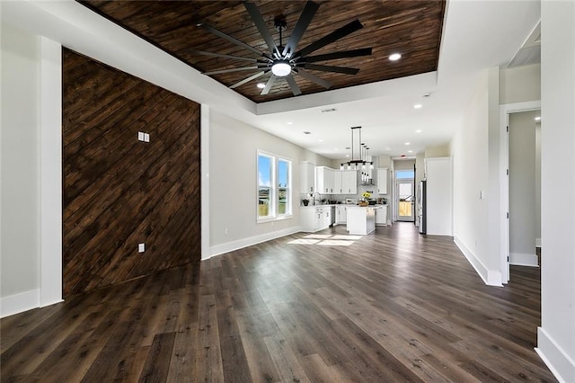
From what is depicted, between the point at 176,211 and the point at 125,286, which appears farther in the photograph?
the point at 176,211

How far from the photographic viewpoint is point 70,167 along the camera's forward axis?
3381mm

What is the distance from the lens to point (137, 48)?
359 cm

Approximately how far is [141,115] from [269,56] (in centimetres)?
230

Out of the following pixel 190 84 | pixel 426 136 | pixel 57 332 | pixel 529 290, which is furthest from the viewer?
pixel 426 136

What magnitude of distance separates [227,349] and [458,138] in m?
7.00

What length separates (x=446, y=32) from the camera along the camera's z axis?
3008mm

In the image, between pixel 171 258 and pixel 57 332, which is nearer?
pixel 57 332

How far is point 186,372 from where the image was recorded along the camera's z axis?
189cm

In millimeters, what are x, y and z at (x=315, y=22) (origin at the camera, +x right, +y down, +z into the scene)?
(327, -1949, 3283)

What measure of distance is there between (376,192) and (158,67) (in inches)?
400

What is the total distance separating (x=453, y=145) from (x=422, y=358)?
24.2 ft

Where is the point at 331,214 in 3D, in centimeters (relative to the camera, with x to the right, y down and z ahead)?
(174, 92, 1134)

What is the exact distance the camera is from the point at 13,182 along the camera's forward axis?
9.57 feet

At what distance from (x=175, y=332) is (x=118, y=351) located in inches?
17.5

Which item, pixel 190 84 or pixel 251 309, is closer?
pixel 251 309

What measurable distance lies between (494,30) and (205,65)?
3.69m

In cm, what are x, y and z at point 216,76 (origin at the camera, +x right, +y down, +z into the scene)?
(-119, -194, 481)

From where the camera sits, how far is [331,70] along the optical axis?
3.29m

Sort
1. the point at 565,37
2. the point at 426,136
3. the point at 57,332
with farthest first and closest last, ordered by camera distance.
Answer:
1. the point at 426,136
2. the point at 57,332
3. the point at 565,37

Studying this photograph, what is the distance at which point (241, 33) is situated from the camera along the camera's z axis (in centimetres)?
353

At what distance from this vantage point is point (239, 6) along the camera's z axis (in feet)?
9.77

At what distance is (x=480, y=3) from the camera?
2.53m
